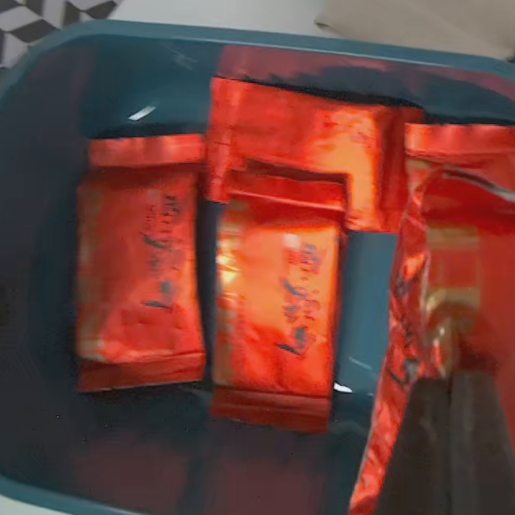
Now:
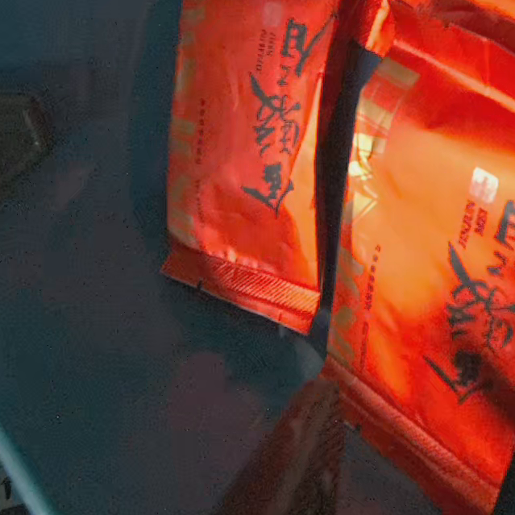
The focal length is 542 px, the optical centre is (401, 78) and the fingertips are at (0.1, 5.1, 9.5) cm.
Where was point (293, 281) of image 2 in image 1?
[184, 352]
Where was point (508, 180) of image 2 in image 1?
[301, 234]
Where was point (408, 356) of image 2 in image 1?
[267, 350]
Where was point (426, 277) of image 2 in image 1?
[271, 298]
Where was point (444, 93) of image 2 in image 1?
[264, 206]
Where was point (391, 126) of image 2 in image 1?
[240, 231]
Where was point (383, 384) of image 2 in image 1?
[254, 378]
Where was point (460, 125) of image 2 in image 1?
[275, 218]
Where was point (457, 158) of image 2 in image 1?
[276, 233]
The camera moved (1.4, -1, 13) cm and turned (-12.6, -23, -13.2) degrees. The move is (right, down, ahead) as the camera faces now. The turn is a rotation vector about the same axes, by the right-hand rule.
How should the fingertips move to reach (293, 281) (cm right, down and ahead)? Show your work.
Same point in image 1: (184, 352)
Lens distortion: small, but non-square pixels can throw off triangulation
Estimated depth ≈ 14.8 cm
Right of the camera ≈ -3.0 cm
Down from the camera ≈ 5.2 cm
Offset = (right, down, depth) - fingertips = (-3.0, 5.2, 14.8) - (0.1, 5.1, 9.5) = (-3.1, 0.1, 5.3) cm
Between the fingers? no
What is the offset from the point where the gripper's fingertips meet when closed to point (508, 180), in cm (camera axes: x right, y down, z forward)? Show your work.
Same point in image 1: (301, 234)
Lens distortion: small, but non-square pixels can throw off triangulation
Estimated depth ≈ 10.0 cm
Right of the camera = (x - centre x) · depth / focal length = (508 - 401) · 10.0 / 542 = 2.0 cm
Down from the camera = (y - centre y) · depth / focal length = (180 - 78) · 10.0 / 542 = 1.9 cm
Offset = (right, down, depth) - fingertips = (2.0, 1.9, 10.0) - (0.1, 5.1, 9.5) = (1.9, -3.2, 0.5) cm
Between the fingers? no
